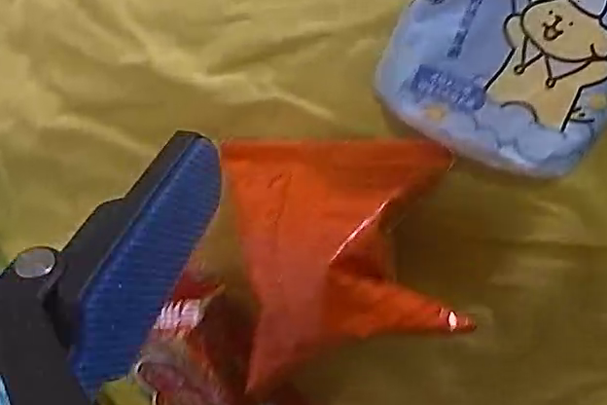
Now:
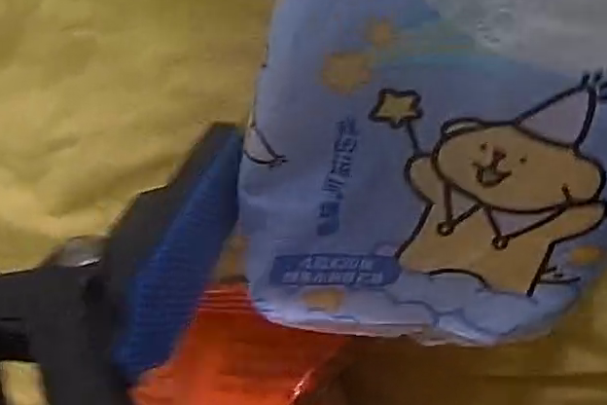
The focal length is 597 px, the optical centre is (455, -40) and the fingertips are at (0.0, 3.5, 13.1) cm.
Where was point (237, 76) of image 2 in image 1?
out of view
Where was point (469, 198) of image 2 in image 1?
[537, 48]
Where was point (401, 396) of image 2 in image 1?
[438, 246]
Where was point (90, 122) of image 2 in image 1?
[265, 5]
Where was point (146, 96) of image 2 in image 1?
out of view
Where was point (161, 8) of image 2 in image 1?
out of view
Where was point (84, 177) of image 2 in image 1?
[244, 45]
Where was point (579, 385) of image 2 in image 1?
[562, 252]
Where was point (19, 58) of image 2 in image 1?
out of view
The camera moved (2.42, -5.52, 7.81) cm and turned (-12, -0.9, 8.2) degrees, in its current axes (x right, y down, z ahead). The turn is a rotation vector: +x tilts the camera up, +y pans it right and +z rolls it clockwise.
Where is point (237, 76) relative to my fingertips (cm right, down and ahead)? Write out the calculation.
In image 1: out of view, so can't triangulate
Depth by eye ≈ 11.6 cm
Right of the camera ≈ -4.5 cm
Down from the camera ≈ 2.4 cm
Offset = (right, down, depth) - fingertips = (-4.5, 2.4, 11.6) - (0.0, 3.5, 13.1) = (-4.5, -1.1, -1.5) cm
If I closed now, would that point be between the fingertips? maybe
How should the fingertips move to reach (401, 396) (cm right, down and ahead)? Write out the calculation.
In image 1: (438, 246)
Lens distortion: too large to triangulate
Depth by eye ≈ 12.6 cm
Right of the camera ≈ -1.4 cm
Down from the camera ≈ 11.5 cm
Offset = (right, down, depth) - fingertips = (-1.4, 11.5, 12.6) - (0.0, 3.5, 13.1) = (-1.4, 8.0, -0.5) cm
If I closed now, would that point be between the fingertips? no
